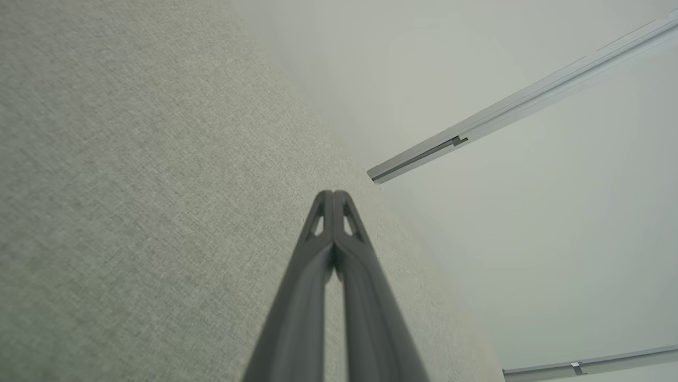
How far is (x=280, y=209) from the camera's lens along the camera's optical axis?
233 mm

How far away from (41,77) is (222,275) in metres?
0.144

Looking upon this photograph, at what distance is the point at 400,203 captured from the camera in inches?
32.45

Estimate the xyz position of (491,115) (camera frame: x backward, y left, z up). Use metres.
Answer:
(-0.635, -0.354, 0.175)

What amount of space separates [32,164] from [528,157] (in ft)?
2.730

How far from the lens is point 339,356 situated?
8.54 inches

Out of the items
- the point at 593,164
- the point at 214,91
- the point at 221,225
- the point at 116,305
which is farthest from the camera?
the point at 593,164

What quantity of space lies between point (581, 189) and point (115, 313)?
3.023ft

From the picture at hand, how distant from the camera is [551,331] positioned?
0.982m

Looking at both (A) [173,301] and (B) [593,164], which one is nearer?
(A) [173,301]

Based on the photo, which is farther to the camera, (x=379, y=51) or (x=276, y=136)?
(x=379, y=51)

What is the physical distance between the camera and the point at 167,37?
21.7 centimetres

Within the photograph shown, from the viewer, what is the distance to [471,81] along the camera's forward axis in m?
0.600

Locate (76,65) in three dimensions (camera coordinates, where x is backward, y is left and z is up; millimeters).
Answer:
(-152, 152, 72)

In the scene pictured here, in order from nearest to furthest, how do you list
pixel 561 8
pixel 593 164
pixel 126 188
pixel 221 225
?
pixel 126 188 → pixel 221 225 → pixel 561 8 → pixel 593 164

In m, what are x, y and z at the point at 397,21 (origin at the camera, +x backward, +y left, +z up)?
(-0.556, -0.122, 0.349)

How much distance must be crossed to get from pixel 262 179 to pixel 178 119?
76mm

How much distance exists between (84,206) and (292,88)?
27.5cm

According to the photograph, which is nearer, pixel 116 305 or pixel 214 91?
pixel 116 305

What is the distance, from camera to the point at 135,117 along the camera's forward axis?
0.169 m

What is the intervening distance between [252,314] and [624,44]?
79.2 centimetres

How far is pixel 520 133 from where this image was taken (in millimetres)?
652

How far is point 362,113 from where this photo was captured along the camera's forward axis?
68.0 centimetres
